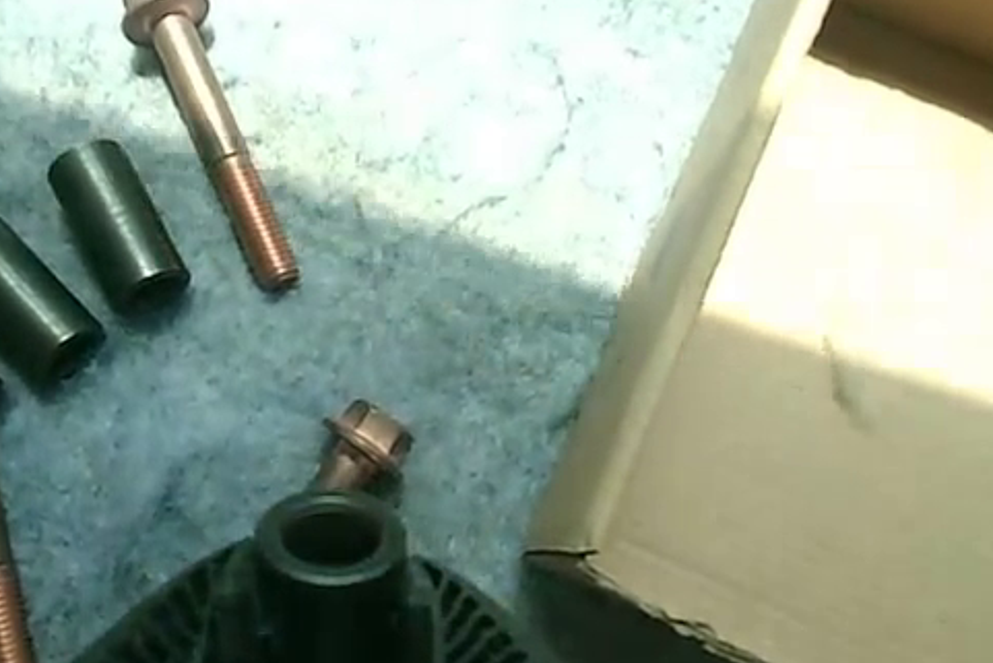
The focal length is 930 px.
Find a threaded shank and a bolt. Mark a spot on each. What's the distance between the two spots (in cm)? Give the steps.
Threaded shank: at (263, 244), depth: about 20.2 cm
Bolt: at (168, 7), depth: about 20.4 cm
Gap in the image plane: about 5.6 cm
Depth gap = 20.4 - 20.2 = 0.2 cm
Total distance = sqrt(gap in the image plane^2 + depth gap^2) = sqrt(5.6^2 + 0.2^2) = 5.6 cm
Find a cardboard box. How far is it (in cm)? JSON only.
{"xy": [787, 471], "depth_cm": 19.8}
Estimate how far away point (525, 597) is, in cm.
19.4
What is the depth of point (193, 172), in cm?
21.1
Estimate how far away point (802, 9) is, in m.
0.161
